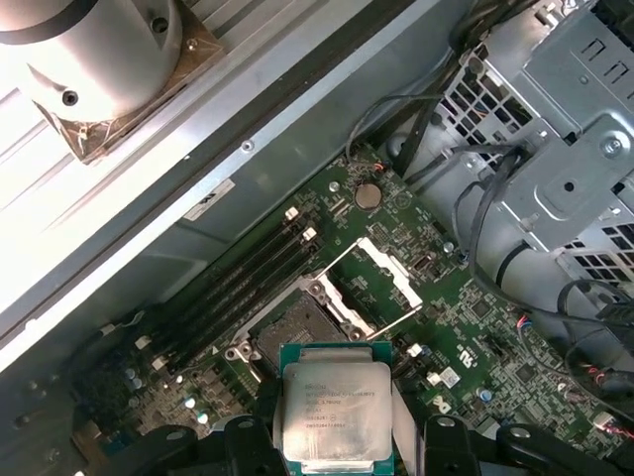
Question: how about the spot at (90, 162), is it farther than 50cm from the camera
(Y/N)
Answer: N

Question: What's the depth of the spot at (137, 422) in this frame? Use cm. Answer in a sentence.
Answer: The spot at (137, 422) has a depth from the camera of 30.0cm.

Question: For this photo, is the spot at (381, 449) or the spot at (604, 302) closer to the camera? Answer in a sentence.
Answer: From the camera's viewpoint, the closer of the spot at (381, 449) and the spot at (604, 302) is the spot at (381, 449).

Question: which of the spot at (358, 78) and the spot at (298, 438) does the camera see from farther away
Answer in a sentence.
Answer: Measured from the camera, the farther of the spot at (358, 78) and the spot at (298, 438) is the spot at (358, 78).

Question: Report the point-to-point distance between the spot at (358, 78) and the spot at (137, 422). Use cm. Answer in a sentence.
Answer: The distance from the spot at (358, 78) to the spot at (137, 422) is 29.1cm.

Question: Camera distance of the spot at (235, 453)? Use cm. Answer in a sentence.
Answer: The spot at (235, 453) is at a depth of 9.8cm.

